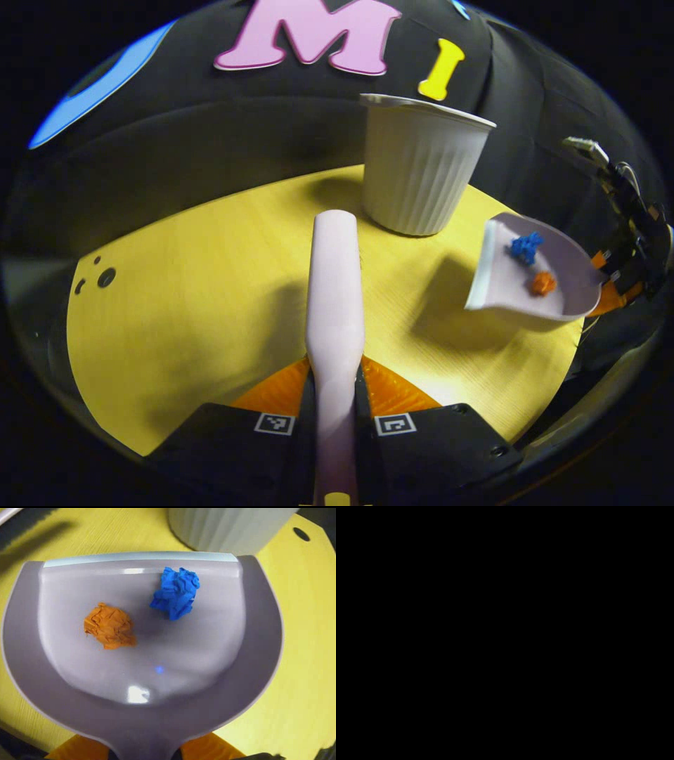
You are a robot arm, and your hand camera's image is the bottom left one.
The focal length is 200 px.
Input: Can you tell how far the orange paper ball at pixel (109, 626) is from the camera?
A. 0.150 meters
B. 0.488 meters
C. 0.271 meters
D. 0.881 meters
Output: A
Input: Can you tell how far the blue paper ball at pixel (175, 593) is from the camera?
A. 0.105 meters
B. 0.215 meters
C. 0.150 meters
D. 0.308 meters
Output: C
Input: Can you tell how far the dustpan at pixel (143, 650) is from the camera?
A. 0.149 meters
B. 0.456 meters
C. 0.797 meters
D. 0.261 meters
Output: A
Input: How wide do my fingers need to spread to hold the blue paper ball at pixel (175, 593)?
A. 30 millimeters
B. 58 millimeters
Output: A
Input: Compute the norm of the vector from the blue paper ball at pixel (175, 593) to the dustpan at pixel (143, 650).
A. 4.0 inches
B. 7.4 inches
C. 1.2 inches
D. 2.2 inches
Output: D
